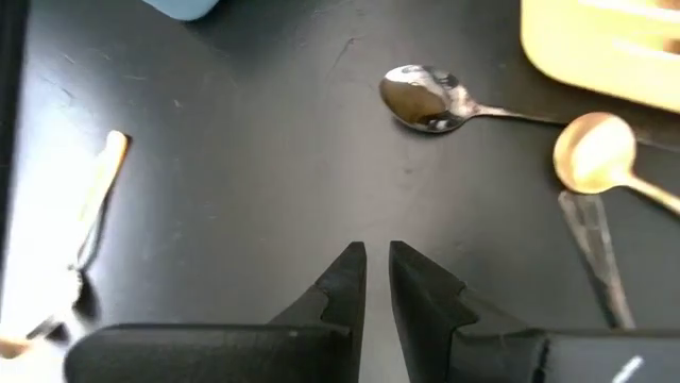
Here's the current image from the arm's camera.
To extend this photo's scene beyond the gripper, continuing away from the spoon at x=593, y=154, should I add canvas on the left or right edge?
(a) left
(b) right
a
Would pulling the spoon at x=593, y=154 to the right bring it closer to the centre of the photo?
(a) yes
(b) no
b
